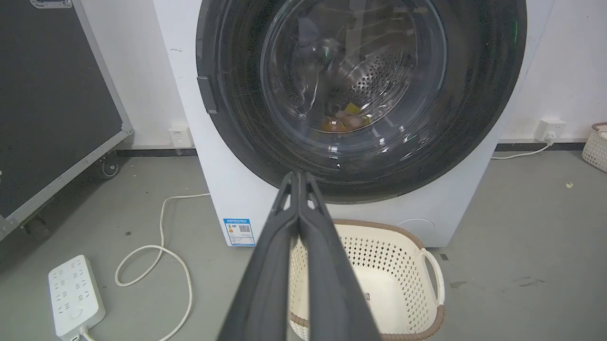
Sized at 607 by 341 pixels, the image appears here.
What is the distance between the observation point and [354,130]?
48.4cm

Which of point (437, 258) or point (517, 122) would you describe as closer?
point (437, 258)

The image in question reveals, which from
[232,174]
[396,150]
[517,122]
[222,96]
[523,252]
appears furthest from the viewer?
[517,122]

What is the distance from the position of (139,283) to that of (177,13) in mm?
667

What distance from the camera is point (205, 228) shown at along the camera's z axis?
76.6 centimetres

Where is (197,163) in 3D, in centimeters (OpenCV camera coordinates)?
(-50.0, -0.7, 110.8)

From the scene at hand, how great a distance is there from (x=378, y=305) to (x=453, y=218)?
0.279m

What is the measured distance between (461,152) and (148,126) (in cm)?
123.6

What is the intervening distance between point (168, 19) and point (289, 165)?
0.315 metres

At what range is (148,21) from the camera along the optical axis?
84.0 cm

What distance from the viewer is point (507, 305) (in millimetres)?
522

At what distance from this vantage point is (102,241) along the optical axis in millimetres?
742

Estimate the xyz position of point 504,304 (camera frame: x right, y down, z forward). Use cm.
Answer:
(48.0, 33.1, 52.2)

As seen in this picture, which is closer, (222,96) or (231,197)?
(222,96)

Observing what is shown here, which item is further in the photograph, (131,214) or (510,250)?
(131,214)

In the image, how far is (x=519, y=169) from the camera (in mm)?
934

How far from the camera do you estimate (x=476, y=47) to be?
1.106ft

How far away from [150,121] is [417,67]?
113.6 centimetres

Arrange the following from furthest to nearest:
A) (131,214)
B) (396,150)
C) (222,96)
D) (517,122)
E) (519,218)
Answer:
(517,122) > (131,214) > (519,218) > (396,150) > (222,96)

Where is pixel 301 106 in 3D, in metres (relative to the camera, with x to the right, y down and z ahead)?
(0.000, -0.117, 0.462)

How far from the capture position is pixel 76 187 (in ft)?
3.294

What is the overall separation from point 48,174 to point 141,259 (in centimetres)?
43.8

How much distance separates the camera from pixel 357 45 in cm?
39.6
